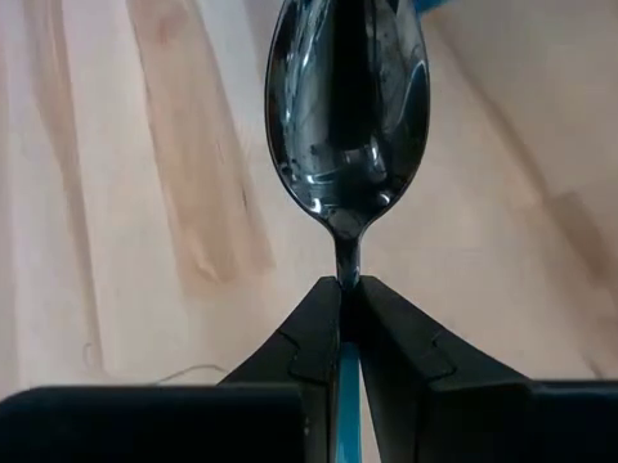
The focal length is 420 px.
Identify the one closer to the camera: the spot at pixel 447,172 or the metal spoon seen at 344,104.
The metal spoon seen at 344,104.

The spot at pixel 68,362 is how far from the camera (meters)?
Around 0.19 meters.

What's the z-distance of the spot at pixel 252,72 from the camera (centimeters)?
Around 20 centimeters.

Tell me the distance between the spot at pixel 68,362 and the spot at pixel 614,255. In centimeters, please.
Around 22 centimeters.

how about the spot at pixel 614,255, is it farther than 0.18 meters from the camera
No.

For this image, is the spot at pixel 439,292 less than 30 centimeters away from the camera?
Yes.

